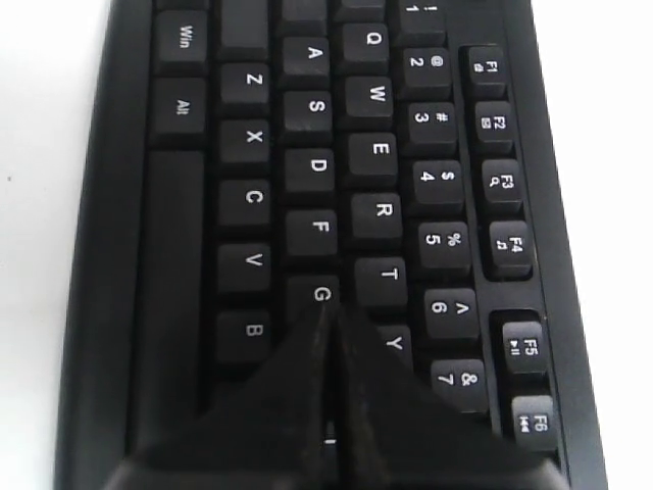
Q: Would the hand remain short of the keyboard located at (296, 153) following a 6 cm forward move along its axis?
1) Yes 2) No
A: 2) No
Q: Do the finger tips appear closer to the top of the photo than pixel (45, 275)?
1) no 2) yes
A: 1) no
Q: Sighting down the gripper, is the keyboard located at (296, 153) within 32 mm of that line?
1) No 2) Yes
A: 1) No
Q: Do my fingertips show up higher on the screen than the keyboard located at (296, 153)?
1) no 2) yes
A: 1) no
